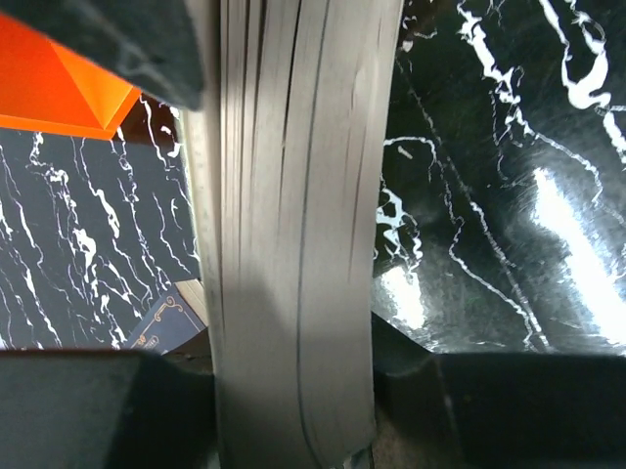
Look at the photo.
Comparing the point at <19, 280> and the point at <143, 214>, the more distant object is the point at <19, 280>.
The point at <573, 248> sits 208 millimeters from the camera.
Of the point at <548, 83> and the point at <300, 172>, the one sitting further away is the point at <548, 83>.
From the lens, the point at <480, 106> is about 220 millimeters away.
The distance separating the point at <480, 106> and the point at <19, 280> is roughly 536 millimeters.
